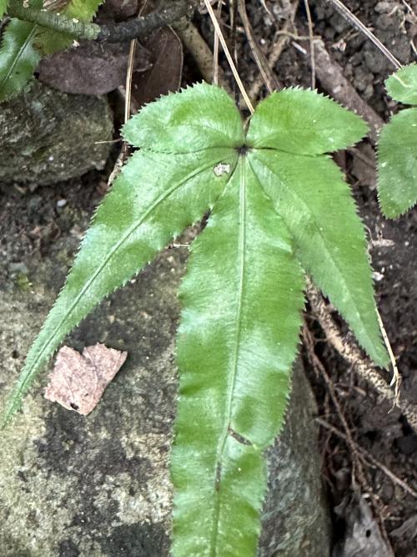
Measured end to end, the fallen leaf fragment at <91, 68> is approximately 37 mm.
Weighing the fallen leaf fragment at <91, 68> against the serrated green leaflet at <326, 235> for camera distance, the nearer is the serrated green leaflet.
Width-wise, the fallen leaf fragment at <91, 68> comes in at 18 mm.
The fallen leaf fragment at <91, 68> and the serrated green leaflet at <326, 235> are 103 mm apart.
